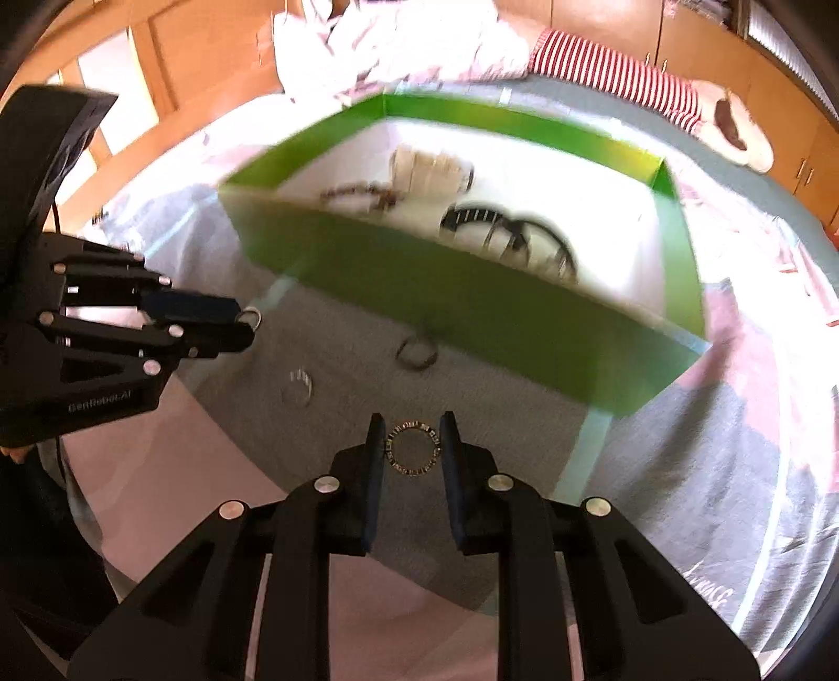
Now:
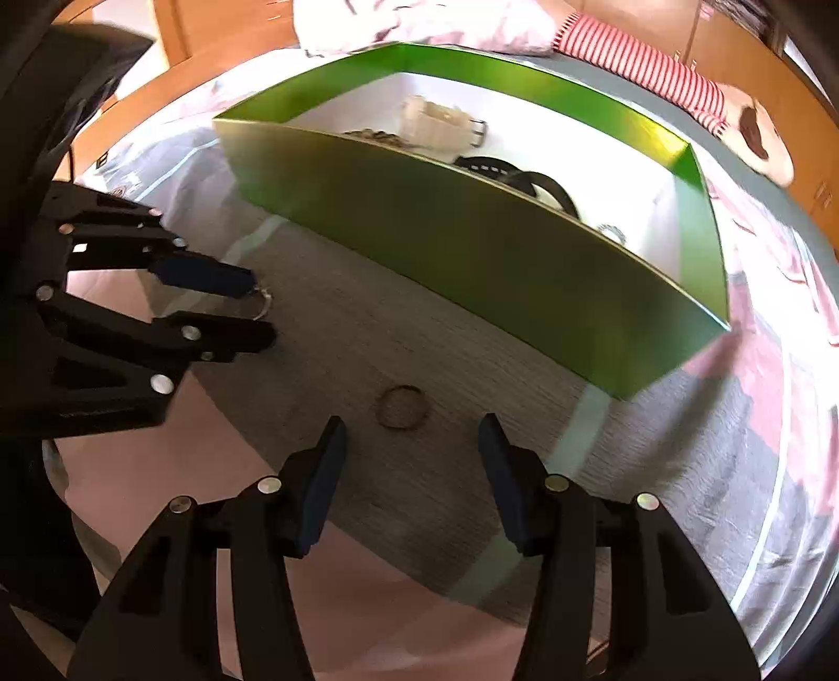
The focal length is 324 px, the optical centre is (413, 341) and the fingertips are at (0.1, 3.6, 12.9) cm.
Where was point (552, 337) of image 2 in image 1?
[552, 374]
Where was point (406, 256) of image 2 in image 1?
[411, 312]
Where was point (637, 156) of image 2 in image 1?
[619, 177]
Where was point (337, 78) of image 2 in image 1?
[324, 135]
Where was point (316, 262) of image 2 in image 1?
[327, 322]
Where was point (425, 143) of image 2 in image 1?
[417, 193]
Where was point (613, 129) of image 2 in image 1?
[593, 155]
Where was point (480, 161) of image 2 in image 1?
[471, 207]
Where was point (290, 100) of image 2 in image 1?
[282, 163]
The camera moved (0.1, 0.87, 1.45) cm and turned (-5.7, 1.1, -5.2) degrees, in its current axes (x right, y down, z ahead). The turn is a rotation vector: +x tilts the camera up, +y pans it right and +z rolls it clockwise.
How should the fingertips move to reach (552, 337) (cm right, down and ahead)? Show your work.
In image 1: (552, 374)
Lens distortion: too large to triangulate
Estimated depth ≈ 13.1 cm
Right of the camera ≈ 6.0 cm
Down from the camera ≈ -0.2 cm
From the fingertips = (right, down, depth) - fingertips = (6.0, -0.2, 13.1) - (0.1, 3.6, 12.9) = (5.9, -3.8, 0.2) cm
Is that point where the fingertips would close? no
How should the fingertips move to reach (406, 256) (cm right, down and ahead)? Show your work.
In image 1: (411, 312)
Lens distortion: too large to triangulate
Estimated depth ≈ 14.8 cm
Right of the camera = (x - centre x) · depth / focal length = (406 - 413) · 14.8 / 324 = -0.3 cm
Down from the camera = (y - centre y) · depth / focal length = (256 - 341) · 14.8 / 324 = -3.9 cm
From the fingertips = (right, down, depth) - fingertips = (-0.3, -3.9, 14.8) - (0.1, 3.6, 12.9) = (-0.4, -7.5, 1.9) cm
Is that point where the fingertips would close? no
